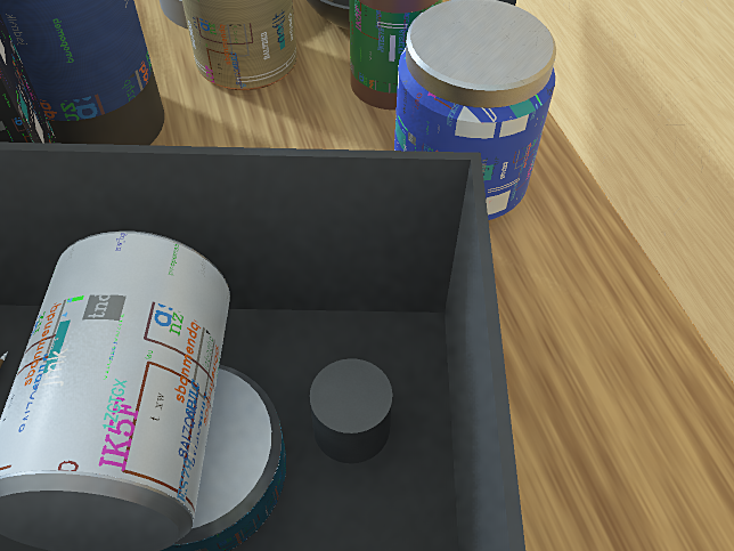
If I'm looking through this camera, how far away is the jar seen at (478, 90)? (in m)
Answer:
0.361 m.
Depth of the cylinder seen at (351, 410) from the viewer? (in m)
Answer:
0.327 m.
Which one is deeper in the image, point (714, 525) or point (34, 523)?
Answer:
Point (714, 525).
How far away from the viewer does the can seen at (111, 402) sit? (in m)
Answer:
0.247 m.
